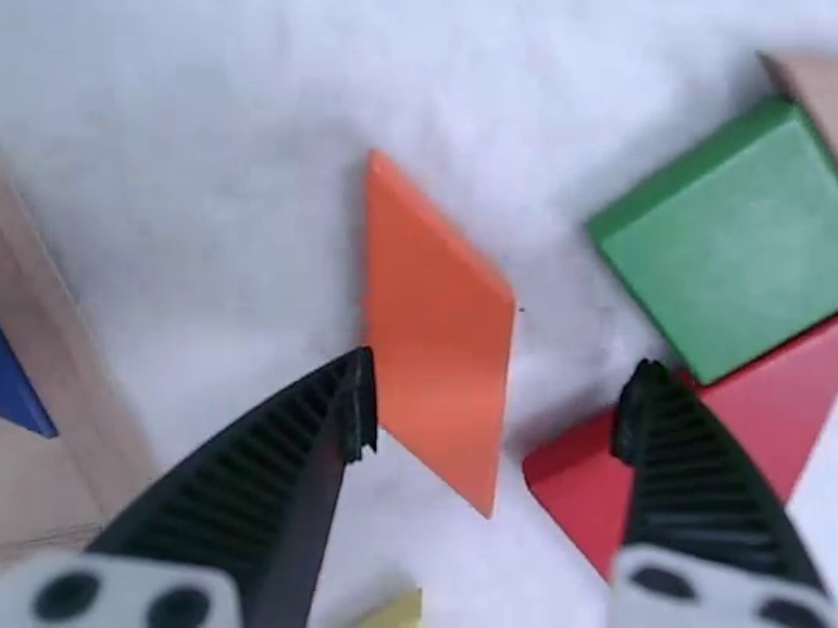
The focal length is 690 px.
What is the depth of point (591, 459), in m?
0.123
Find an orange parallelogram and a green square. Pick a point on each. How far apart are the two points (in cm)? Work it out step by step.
Orange parallelogram: pixel (437, 326), depth ≈ 11.4 cm
Green square: pixel (738, 264), depth ≈ 10.7 cm
Gap across the image ≈ 4.7 cm
Depth gap = 11.4 - 10.7 = 0.7 cm
Total distance = √(gap across the image² + depth gap²) = √(4.7² + 0.7²) = 4.8 cm
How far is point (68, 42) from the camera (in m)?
0.105
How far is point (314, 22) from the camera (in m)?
0.102
